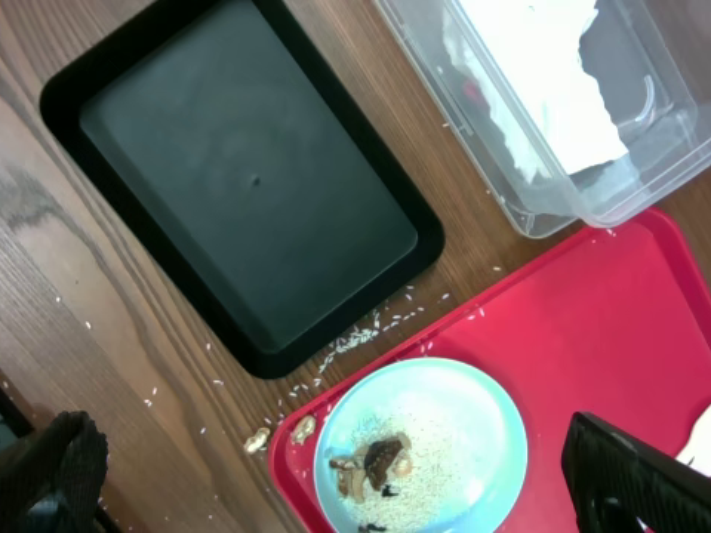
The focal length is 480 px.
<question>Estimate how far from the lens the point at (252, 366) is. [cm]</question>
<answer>40.5 cm, roughly.</answer>
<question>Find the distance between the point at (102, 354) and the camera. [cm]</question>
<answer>Looks like 38.9 cm.</answer>
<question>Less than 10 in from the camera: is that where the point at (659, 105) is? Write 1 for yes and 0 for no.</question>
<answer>0</answer>
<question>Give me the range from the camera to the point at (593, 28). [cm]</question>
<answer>Estimated at 41.4 cm.</answer>
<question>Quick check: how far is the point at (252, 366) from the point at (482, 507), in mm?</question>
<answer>Looks like 243 mm.</answer>
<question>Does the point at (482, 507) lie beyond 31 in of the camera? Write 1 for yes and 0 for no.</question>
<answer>0</answer>
